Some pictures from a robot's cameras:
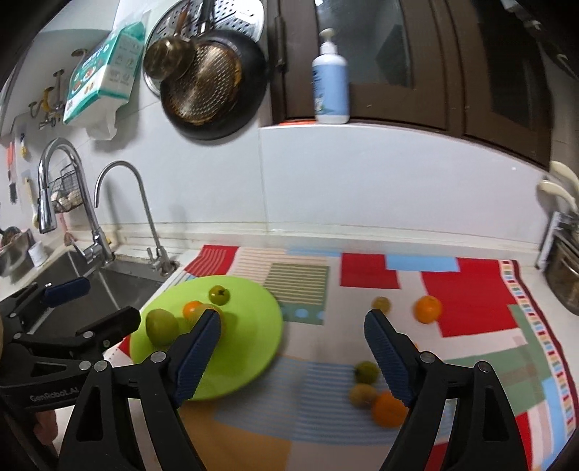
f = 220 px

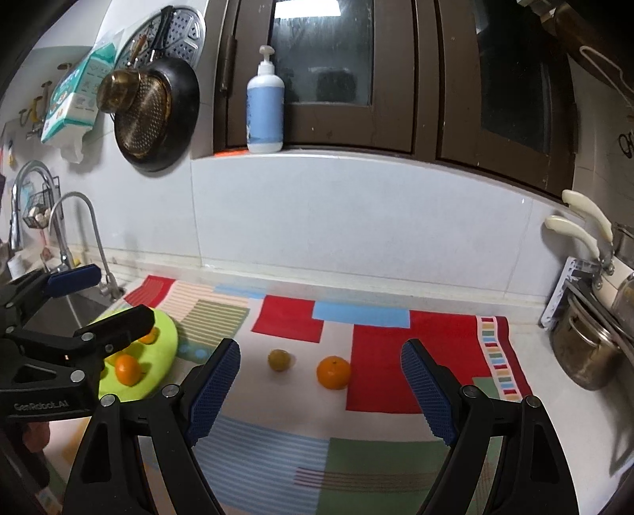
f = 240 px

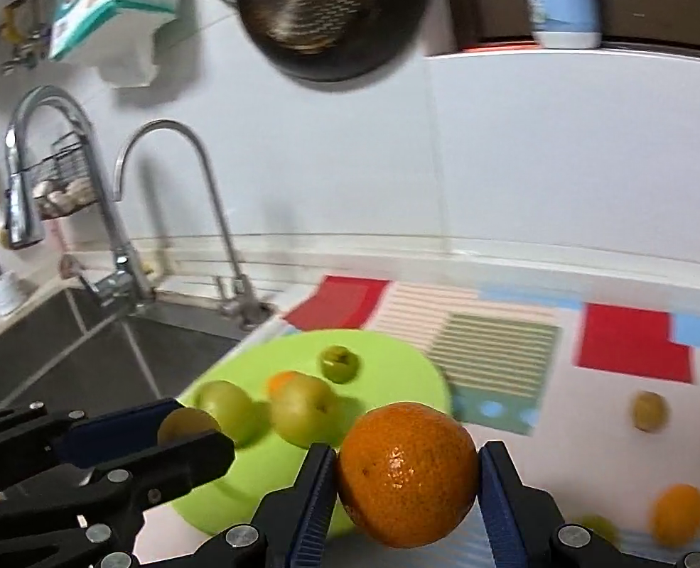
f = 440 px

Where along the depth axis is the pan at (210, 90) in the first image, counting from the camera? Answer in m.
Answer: The pan at (210, 90) in the first image sits about 0.285 meters away.
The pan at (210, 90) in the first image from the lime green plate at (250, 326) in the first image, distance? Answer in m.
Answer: They're about 0.376 meters apart.
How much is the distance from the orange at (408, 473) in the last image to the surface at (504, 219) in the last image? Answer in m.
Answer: approx 0.357 meters
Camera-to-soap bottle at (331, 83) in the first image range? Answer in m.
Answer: The soap bottle at (331, 83) in the first image sits about 0.295 meters away.
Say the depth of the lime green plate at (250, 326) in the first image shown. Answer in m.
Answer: 0.282 meters or so.
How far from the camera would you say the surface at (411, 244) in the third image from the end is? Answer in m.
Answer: I'd say 0.389 meters.
